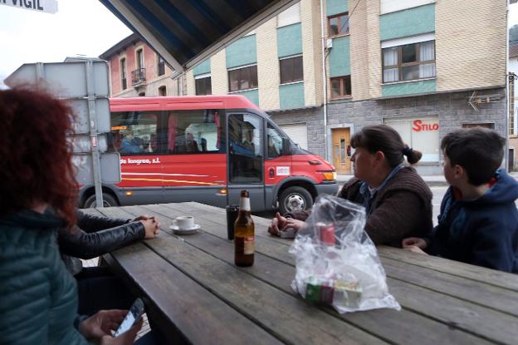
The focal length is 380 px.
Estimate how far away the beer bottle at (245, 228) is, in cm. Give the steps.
Edges: (244, 189), (244, 266)
True span ≈ 34.0 cm
Apparent span = 266 − 189 = 77 px
Depth = focal length × true span ÷ apparent span = 380 × 34.0 ÷ 77 = 167.8 cm
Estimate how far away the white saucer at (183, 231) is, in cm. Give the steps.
Edges: (170, 229), (200, 228)
True span ≈ 19.3 cm
Apparent span = √((200 − 170)² + (229 − 228)²) = 30 px
Depth = focal length × true span ÷ apparent span = 380 × 19.3 ÷ 30 = 244.5 cm
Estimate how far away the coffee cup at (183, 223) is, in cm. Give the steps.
Edges: (172, 224), (194, 221)
True span ≈ 14.2 cm
Apparent span = √((194 − 172)² + (224 − 221)²) = 22 px
Depth = focal length × true span ÷ apparent span = 380 × 14.2 ÷ 22 = 245.3 cm
